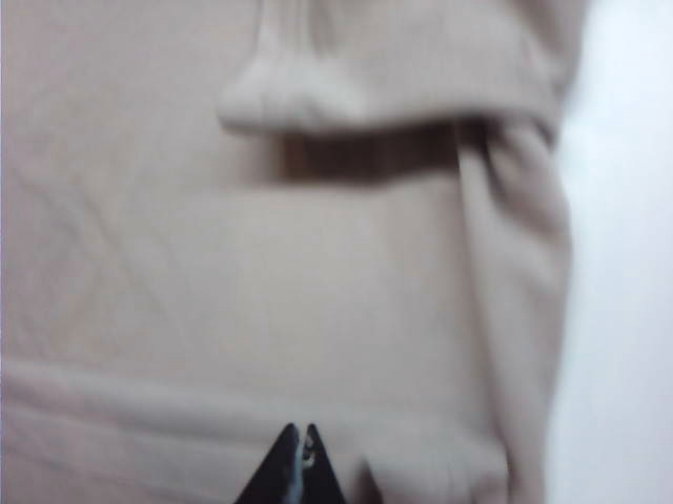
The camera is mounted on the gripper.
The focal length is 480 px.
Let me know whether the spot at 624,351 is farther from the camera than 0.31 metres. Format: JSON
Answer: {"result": false}
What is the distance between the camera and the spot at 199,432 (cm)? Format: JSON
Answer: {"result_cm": 21.8}
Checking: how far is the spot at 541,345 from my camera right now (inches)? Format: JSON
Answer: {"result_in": 6.2}
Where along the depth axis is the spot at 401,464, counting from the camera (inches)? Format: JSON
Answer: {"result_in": 6.9}
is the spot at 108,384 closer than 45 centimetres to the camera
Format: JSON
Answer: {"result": true}
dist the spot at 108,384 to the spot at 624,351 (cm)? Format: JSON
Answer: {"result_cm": 23.0}
